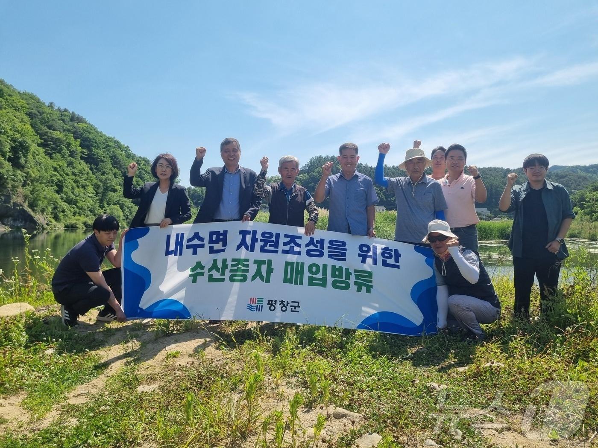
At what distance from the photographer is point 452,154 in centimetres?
416

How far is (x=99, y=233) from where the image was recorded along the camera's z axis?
3.90 m

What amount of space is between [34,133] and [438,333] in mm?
72502

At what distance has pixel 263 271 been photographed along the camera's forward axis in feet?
13.3

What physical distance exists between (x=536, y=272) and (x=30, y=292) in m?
7.42

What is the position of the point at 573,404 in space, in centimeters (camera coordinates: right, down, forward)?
(190, 125, 234)

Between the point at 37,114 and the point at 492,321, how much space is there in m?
86.8

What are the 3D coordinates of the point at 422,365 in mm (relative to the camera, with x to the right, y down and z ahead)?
(1134, 1299, 3117)

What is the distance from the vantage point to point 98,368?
3.05m

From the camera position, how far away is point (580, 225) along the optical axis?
23.3 feet

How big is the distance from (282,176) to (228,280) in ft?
4.65

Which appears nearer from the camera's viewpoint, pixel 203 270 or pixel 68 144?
pixel 203 270

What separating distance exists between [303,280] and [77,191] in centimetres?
5960

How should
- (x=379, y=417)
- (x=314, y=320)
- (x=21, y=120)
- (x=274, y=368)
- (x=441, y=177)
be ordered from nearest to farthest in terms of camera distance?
(x=379, y=417), (x=274, y=368), (x=314, y=320), (x=441, y=177), (x=21, y=120)

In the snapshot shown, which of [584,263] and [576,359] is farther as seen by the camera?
[584,263]

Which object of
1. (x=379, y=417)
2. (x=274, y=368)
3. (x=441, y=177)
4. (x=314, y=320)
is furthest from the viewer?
(x=441, y=177)

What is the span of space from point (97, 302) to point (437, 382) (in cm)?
368

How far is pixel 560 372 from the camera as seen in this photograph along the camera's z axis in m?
2.73

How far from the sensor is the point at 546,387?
2574 millimetres

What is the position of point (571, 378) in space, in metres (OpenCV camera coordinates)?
(2.16, 1.22, 2.68)

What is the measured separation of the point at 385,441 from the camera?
185 centimetres

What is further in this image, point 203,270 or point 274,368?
point 203,270

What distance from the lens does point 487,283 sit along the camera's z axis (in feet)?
12.0
